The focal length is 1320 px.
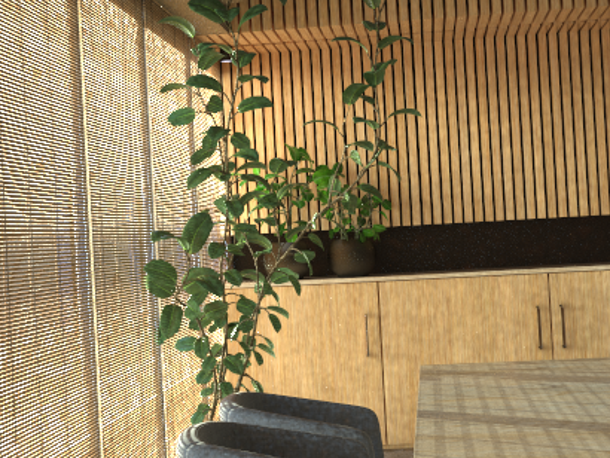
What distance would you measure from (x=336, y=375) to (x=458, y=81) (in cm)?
249

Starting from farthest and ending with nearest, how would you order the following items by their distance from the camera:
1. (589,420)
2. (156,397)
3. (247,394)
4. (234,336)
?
(234,336) > (156,397) > (247,394) > (589,420)

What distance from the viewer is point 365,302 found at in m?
9.75

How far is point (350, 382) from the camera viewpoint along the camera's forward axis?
9.76 meters

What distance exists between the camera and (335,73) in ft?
34.0

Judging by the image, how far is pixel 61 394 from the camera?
5.56 meters

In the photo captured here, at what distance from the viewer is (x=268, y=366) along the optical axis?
9.81 meters

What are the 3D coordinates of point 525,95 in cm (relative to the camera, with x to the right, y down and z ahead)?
(171, -103, 1024)

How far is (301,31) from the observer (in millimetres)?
9442

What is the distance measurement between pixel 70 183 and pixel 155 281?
1.62 metres

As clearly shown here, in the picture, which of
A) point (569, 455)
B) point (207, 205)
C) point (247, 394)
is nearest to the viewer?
point (569, 455)

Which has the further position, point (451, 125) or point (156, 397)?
point (451, 125)

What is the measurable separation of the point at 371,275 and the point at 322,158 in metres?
1.04

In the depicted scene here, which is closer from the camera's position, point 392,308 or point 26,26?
point 26,26

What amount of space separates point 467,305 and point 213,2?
11.6 feet

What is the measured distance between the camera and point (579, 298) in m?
9.60

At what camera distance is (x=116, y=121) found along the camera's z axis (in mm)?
6825

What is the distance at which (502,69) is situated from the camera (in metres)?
10.3

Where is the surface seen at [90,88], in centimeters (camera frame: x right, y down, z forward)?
(-103, -68, 631)

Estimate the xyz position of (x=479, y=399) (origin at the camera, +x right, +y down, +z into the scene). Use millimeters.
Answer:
(667, 650, 5067)

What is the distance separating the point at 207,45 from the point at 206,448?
3216mm

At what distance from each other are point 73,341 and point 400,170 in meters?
4.97

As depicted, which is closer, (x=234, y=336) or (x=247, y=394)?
(x=247, y=394)
